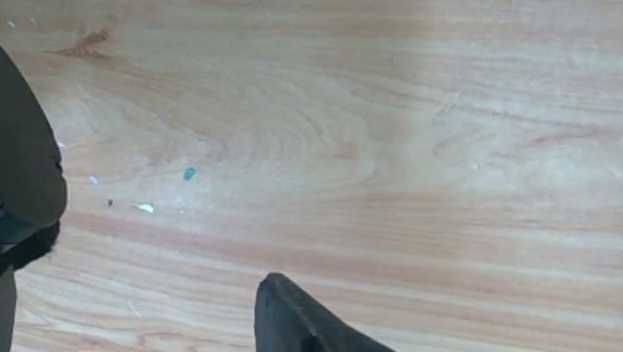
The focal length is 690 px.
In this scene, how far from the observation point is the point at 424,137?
26.2 centimetres

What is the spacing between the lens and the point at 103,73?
0.893 feet

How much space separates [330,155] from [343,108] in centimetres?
1.8

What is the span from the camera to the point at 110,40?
0.268 metres

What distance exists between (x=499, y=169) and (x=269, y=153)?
0.267 ft

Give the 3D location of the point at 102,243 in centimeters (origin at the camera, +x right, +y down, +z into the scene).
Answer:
(-9.2, 3.0, 29.2)

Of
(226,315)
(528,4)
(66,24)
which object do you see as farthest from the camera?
(226,315)

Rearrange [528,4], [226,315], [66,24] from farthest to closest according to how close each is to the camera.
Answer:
1. [226,315]
2. [66,24]
3. [528,4]

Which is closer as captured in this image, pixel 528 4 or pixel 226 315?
pixel 528 4

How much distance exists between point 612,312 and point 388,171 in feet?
0.298

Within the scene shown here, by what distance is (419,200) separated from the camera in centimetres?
26.8

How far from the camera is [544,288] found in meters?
0.269

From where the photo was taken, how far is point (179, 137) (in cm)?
27.5

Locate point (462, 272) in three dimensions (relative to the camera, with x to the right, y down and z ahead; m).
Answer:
(0.054, 0.036, 0.272)

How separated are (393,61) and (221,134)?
69 mm

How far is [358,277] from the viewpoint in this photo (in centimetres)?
27.9

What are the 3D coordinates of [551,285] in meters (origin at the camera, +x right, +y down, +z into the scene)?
(0.083, 0.039, 0.269)

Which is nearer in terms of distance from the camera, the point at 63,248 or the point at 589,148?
the point at 589,148

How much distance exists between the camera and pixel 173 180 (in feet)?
0.918

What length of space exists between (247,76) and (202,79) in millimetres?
18

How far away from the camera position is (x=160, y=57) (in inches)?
10.53

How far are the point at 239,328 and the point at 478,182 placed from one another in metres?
0.112

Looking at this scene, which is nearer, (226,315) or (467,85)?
(467,85)
